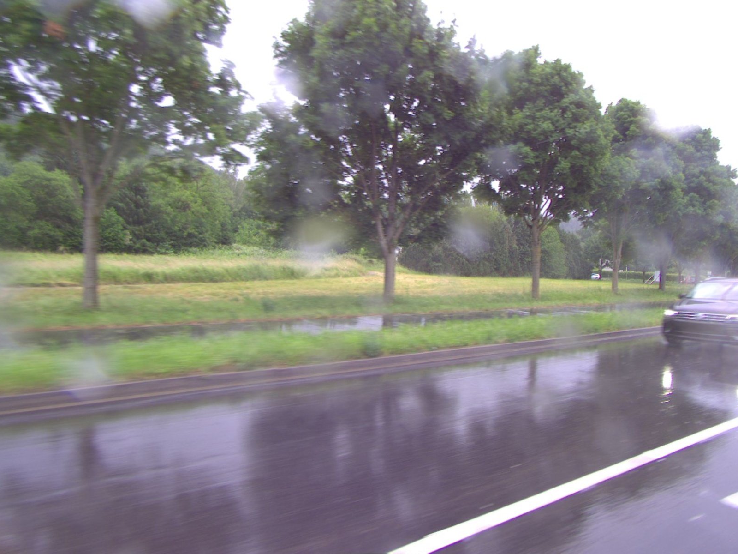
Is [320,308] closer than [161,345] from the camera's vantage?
No

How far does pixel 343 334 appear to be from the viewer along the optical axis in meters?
8.02

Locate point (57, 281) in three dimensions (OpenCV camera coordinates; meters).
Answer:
(-13.25, 0.21, 19.61)

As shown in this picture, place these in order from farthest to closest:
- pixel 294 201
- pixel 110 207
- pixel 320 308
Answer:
1. pixel 110 207
2. pixel 294 201
3. pixel 320 308

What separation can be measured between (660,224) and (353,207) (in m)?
26.4

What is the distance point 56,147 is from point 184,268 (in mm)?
14798

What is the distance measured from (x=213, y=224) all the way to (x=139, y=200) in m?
14.0

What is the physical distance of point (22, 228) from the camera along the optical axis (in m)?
49.1

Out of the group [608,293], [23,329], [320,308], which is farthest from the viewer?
[608,293]

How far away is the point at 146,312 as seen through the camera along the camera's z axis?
428 inches

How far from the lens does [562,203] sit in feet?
78.2

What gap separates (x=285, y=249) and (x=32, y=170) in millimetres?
27059

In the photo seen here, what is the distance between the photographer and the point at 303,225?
16402 millimetres

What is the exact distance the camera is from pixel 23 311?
10.4m

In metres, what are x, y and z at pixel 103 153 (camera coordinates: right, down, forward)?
(-6.34, -2.82, 11.00)

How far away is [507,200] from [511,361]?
522 inches

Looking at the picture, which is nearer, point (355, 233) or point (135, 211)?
point (355, 233)

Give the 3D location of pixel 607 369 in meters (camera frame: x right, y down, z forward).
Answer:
(15.12, 5.64, 28.49)

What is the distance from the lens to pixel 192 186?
6344 centimetres

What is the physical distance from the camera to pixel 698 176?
29909 mm

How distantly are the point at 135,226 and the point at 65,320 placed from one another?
5237cm

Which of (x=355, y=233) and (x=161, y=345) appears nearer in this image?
(x=161, y=345)

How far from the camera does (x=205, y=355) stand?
6397 millimetres
